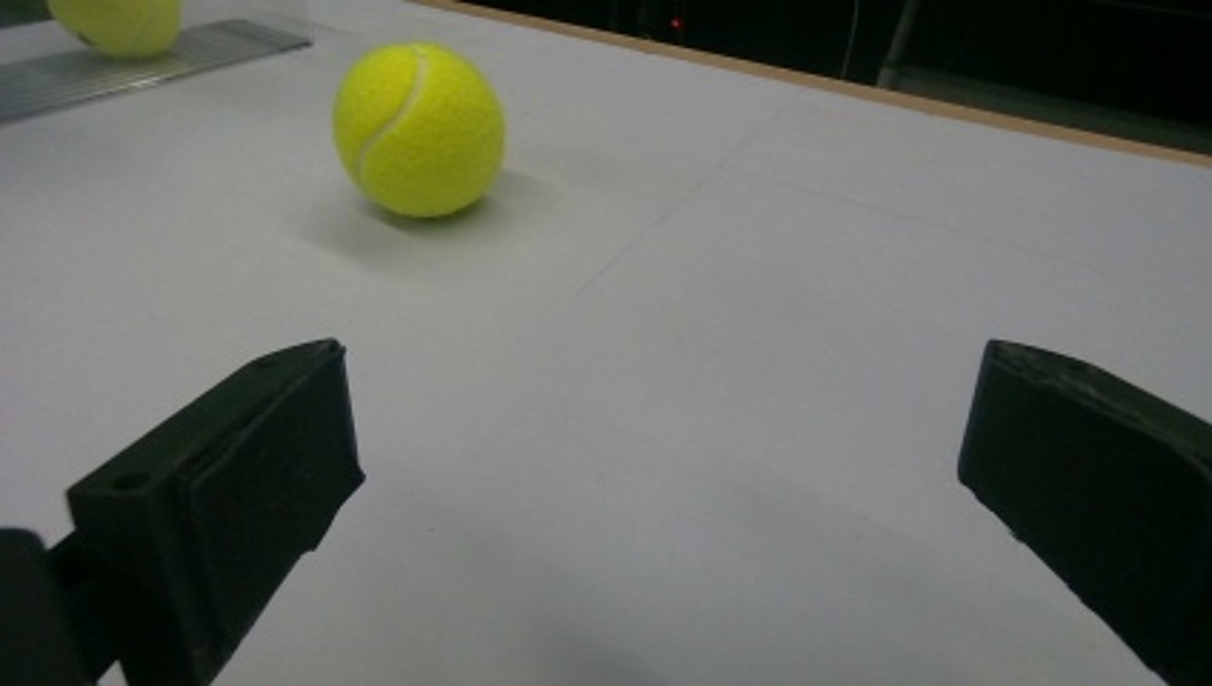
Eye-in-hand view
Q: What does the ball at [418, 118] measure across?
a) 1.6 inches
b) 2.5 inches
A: b
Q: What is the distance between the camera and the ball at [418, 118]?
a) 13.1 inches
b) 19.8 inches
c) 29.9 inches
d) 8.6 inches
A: d
